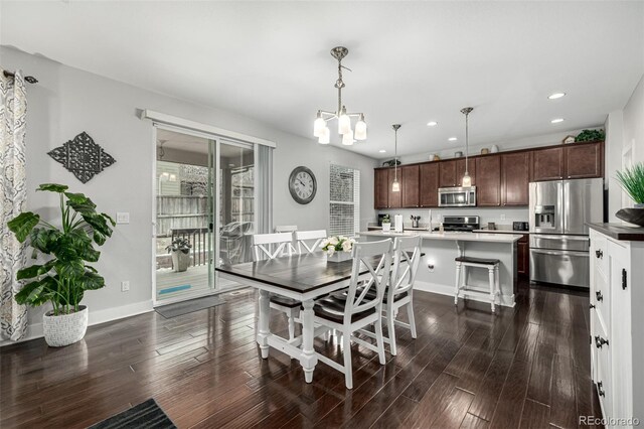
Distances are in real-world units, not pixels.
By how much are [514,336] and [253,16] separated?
367 cm

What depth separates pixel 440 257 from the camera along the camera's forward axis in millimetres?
4129

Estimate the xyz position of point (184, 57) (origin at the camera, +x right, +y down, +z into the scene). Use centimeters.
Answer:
(-131, -149, 265)

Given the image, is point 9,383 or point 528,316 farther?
point 528,316

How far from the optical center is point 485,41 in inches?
92.7

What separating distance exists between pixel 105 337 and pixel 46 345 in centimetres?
43

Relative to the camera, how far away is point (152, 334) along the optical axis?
275cm

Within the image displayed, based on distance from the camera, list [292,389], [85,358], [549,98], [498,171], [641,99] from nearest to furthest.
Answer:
1. [292,389]
2. [85,358]
3. [641,99]
4. [549,98]
5. [498,171]

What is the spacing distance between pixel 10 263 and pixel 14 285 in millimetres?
201

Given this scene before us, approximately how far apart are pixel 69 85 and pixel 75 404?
296 cm

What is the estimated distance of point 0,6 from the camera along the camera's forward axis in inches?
79.7

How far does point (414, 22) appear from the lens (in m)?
2.14

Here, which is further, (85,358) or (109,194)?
(109,194)

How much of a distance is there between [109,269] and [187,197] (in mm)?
1264

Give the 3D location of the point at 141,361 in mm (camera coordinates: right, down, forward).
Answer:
(-1480, 1200, 2273)

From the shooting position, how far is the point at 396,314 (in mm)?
3238

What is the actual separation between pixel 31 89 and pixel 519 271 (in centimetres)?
726

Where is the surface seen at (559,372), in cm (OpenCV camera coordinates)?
(181, 120, 211)

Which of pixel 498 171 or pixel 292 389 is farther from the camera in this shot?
pixel 498 171

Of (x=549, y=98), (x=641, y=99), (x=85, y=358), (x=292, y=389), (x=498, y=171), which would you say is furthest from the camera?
(x=498, y=171)

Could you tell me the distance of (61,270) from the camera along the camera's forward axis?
2.42 m

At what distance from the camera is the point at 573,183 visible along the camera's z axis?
4551 millimetres

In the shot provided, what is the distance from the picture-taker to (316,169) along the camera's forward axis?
563 cm
